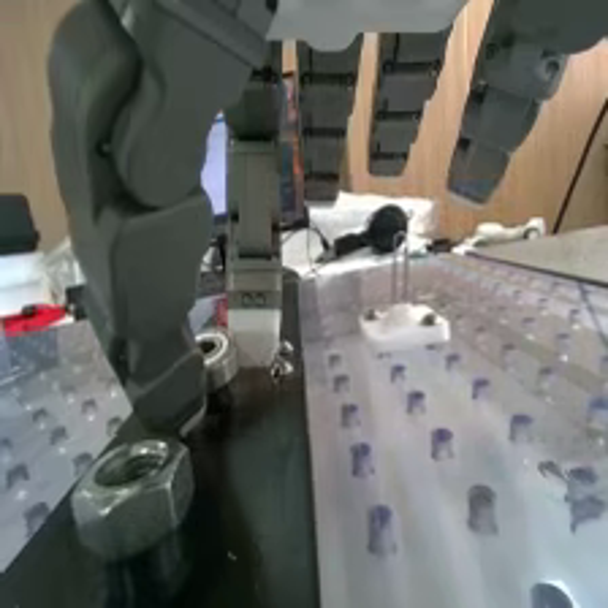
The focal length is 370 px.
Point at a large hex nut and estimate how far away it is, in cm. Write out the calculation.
Location: (137, 495)
Opposite edges: (112, 450), (157, 540)
Apparent size = √((157 - 112)² + (540 - 450)²) = 101 px
Real size ≈ 1.8 cm
Depth = focal length × real size / apparent size = 370 × 1.8 / 101 = 6.6 cm
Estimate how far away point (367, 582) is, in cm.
7.3
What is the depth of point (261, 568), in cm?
6.9
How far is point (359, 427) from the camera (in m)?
0.124
